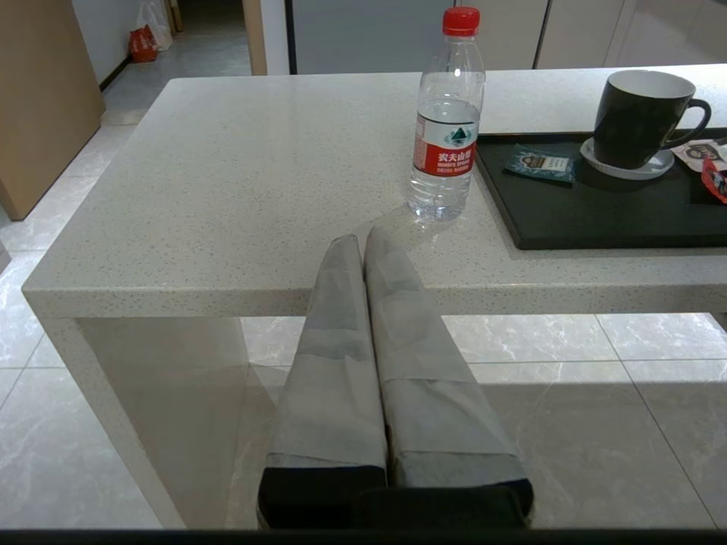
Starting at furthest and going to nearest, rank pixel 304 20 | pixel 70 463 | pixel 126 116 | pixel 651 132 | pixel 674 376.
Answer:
pixel 126 116
pixel 304 20
pixel 674 376
pixel 70 463
pixel 651 132

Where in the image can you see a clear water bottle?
[447,113]

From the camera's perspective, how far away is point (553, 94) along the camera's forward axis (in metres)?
0.865

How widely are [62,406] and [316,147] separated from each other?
1.157 m

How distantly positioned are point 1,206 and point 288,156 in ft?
6.430

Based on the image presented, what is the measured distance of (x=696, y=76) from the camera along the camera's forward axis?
3.049 ft

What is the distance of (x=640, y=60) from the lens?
6.741 ft

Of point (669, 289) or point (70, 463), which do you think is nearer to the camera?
point (669, 289)

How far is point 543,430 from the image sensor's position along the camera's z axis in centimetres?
135.2

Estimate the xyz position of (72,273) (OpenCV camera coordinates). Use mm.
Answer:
(-290, 1, 468)

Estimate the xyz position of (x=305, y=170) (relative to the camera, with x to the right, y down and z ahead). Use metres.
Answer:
(-0.076, -0.133, 0.648)

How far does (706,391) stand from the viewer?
1462 millimetres

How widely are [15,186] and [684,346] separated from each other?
2567mm

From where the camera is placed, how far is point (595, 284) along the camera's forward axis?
1.606 feet

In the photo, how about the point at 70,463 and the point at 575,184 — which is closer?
the point at 575,184

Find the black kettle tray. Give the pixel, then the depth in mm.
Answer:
[627,220], 571 mm

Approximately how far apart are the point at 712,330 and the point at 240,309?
1.675 m

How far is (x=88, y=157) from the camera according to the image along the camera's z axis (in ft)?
8.442

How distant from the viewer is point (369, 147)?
0.703m
